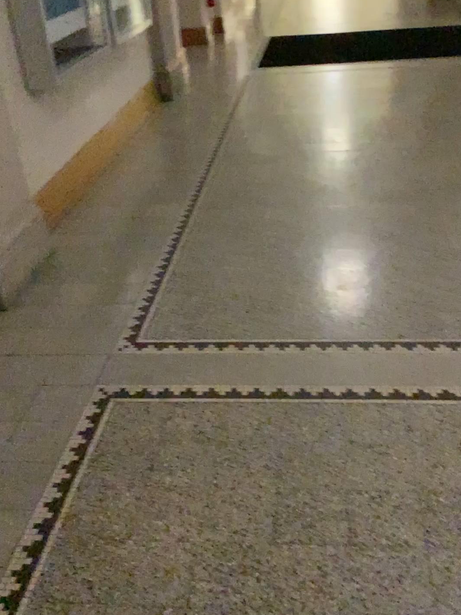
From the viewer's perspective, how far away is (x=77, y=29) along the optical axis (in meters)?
4.37

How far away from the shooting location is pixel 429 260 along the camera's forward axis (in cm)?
322

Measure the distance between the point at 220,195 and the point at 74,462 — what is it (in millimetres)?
2297

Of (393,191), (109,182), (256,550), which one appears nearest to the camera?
(256,550)

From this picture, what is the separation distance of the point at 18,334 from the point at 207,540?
141cm

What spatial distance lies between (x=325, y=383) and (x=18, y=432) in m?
1.06

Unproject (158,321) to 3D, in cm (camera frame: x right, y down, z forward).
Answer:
(-30, 6, 290)

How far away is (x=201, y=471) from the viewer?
2114 mm

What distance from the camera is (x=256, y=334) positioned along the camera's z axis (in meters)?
2.76

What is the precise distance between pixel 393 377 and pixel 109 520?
1.09m

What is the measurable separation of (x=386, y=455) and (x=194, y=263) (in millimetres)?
1563

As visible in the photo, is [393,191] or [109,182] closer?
[393,191]

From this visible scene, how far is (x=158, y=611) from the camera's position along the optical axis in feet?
5.57

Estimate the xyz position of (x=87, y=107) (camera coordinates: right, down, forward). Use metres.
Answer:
(-0.97, -1.36, 4.69)

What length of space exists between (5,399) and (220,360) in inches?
30.9

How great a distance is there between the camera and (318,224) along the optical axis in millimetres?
3661

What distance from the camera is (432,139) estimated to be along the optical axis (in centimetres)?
470

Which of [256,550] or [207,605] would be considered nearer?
[207,605]

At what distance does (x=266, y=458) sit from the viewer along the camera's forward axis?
2.14 meters

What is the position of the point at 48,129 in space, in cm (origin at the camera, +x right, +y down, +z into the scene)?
(-109, -107, 416)

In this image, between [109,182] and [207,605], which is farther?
[109,182]

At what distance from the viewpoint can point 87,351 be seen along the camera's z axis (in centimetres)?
274

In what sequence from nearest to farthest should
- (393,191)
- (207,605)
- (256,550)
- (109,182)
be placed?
(207,605), (256,550), (393,191), (109,182)
